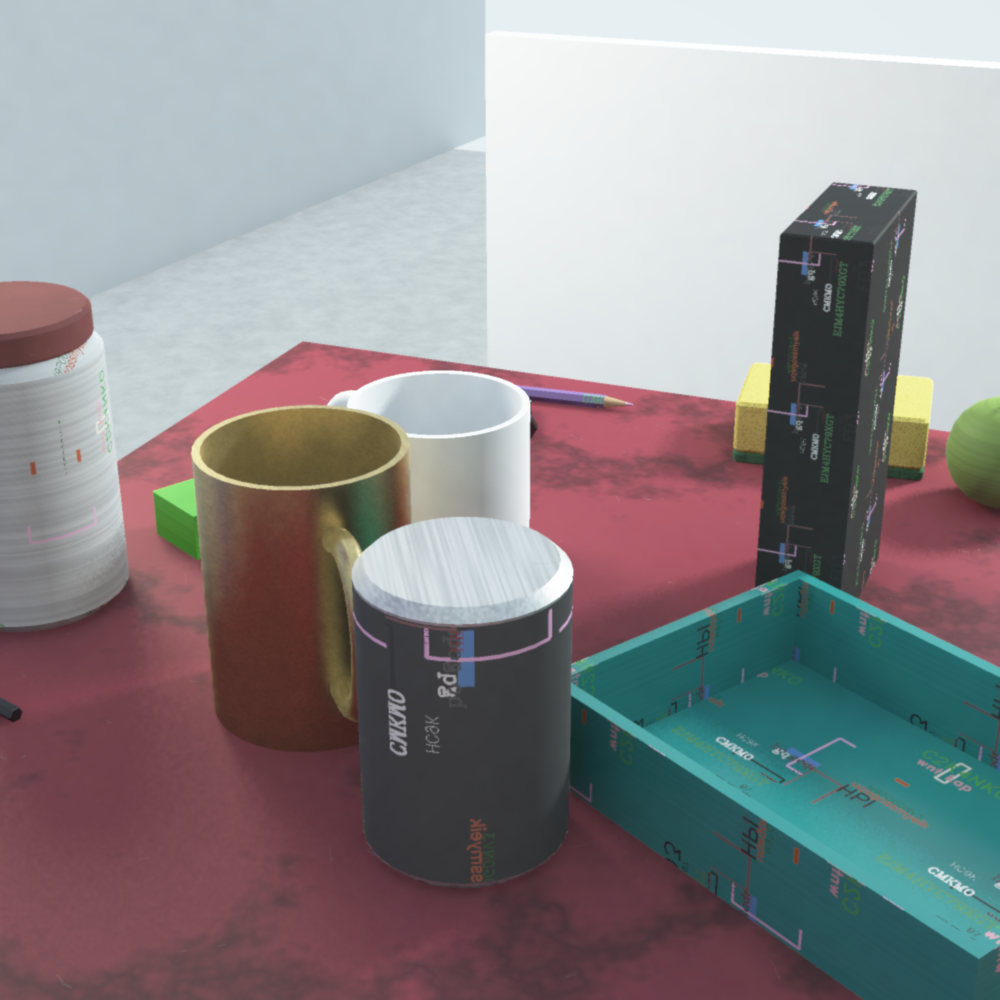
The camera's distance to the mug @ (292, 563) comes out to 60.2 centimetres.
The camera's distance to point (650, 729) is greater than its distance to the can @ (464, 698) by 12.1 centimetres.
The camera's distance to point (686, 625) is greater than its distance to point (399, 896) by 8.5 centimetres.
The estimated depth of the box @ (834, 384) from the camera is 66.4 centimetres.
When point (419, 295) and point (800, 719) are compared by distance to the camera, the closer is point (800, 719).
The distance from the camera to point (285, 88) is 478.1 centimetres.
